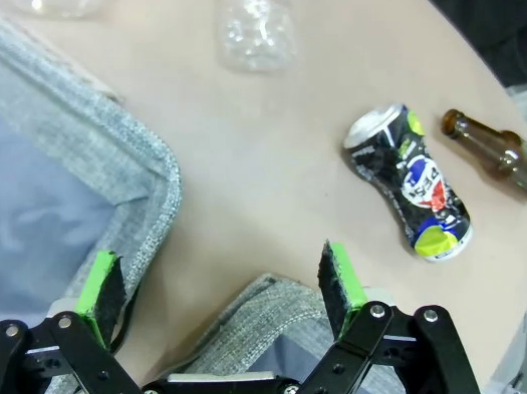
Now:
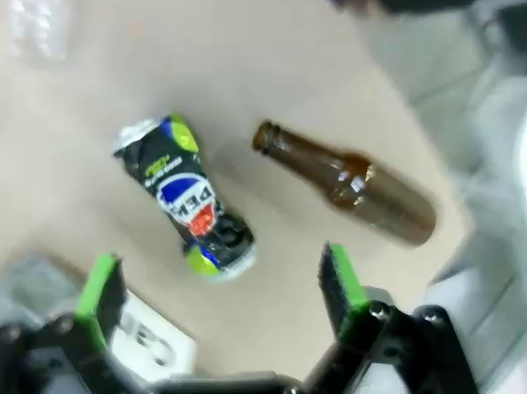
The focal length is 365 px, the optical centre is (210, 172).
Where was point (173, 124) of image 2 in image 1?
[408, 112]
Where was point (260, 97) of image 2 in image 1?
[430, 99]
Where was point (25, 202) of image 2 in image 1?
[250, 218]
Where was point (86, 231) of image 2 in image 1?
[316, 240]
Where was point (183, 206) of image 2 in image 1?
[422, 185]
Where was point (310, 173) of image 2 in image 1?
[485, 151]
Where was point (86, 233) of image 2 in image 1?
[316, 242]
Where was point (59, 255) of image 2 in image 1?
[289, 272]
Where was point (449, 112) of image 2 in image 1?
hidden
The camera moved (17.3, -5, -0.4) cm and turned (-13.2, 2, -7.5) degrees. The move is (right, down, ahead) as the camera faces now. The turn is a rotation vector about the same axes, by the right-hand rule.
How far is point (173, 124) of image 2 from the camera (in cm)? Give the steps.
Same point in image 1: (408, 112)
Lens distortion: too large to triangulate
Depth ≈ 23.9 cm
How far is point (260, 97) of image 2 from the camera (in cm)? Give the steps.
Same point in image 1: (430, 99)
Lens distortion: too large to triangulate
Depth ≈ 29.4 cm
